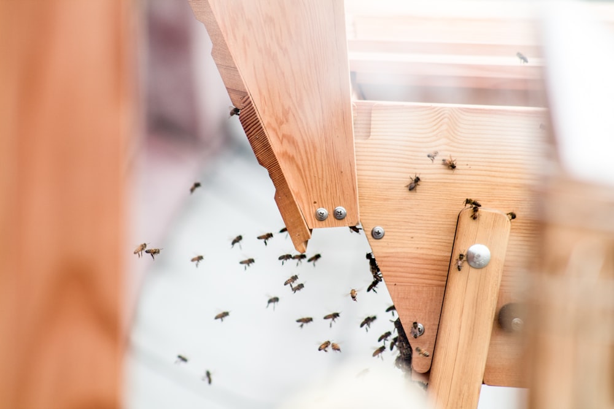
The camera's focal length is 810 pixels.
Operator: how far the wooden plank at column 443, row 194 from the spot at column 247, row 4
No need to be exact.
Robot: Looks like 11 in.
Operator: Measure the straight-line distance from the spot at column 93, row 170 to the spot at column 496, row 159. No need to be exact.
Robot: Around 17 in.
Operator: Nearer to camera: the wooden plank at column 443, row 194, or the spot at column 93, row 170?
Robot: The spot at column 93, row 170, it seems.
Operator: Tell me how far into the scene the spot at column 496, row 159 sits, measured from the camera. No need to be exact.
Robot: Depth: 33 in.
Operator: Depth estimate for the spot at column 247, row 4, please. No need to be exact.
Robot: It's about 29 in away.
